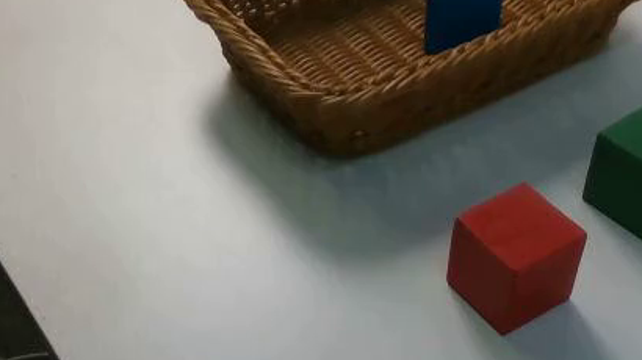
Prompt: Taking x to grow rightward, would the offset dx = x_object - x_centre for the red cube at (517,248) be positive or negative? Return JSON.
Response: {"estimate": "positive"}

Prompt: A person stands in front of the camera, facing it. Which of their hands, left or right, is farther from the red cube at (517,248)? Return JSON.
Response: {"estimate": "right"}

